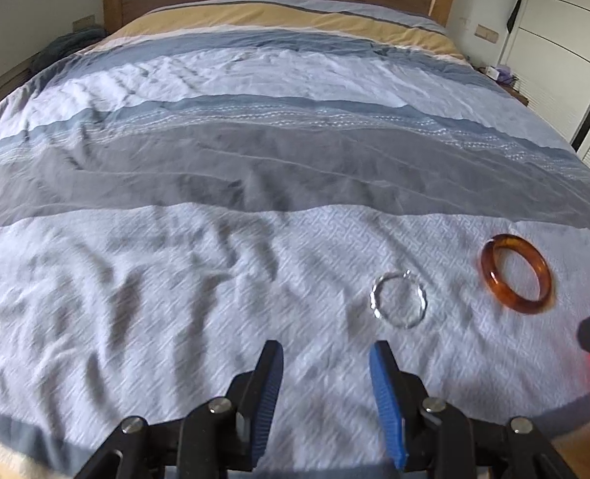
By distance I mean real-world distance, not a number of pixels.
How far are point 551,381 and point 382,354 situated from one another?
0.520ft

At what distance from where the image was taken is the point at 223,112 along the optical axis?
0.350 m

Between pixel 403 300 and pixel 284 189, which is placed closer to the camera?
pixel 403 300

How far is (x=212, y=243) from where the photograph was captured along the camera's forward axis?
20.1 cm

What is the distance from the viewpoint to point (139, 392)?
12.8 cm

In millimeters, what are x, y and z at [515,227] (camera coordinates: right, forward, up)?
(209, 232, 17)

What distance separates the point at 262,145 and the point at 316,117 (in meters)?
0.103

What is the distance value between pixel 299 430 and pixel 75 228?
0.741 ft

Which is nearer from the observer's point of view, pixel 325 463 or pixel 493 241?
pixel 325 463

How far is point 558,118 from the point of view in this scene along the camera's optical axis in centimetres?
99.1

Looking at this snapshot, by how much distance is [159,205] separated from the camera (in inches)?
8.72

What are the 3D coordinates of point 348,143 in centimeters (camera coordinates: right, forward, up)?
(5.5, 30.6, 10.3)

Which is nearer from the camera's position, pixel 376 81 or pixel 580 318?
pixel 580 318

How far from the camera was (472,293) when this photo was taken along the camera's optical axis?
18.5cm

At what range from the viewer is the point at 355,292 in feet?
0.606

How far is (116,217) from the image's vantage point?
0.211 metres

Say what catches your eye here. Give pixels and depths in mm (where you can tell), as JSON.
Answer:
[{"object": "thin silver bangle", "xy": [398, 300]}, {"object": "striped bedspread", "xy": [185, 283], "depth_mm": 179}, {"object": "amber bangle", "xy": [517, 281]}]

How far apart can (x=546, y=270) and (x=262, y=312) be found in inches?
9.41
